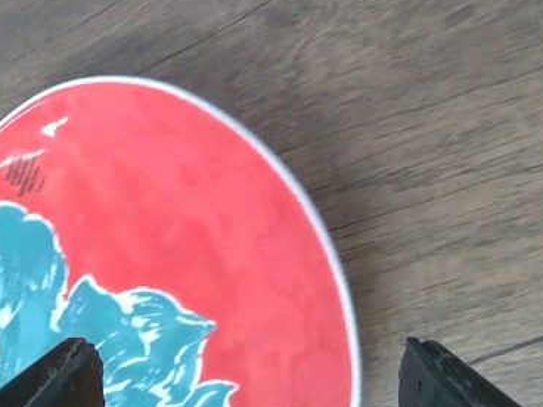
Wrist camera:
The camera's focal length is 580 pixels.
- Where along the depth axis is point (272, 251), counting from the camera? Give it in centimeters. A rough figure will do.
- 21 centimeters from the camera.
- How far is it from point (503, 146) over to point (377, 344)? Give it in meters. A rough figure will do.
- Best guess: 0.09 meters.
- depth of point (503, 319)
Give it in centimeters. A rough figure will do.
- Roughly 21 centimeters from the viewpoint.
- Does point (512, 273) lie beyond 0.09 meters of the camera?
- yes
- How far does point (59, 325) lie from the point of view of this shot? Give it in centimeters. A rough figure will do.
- Maybe 26 centimeters.
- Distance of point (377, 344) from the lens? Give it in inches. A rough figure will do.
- The camera is 9 inches from point (377, 344).
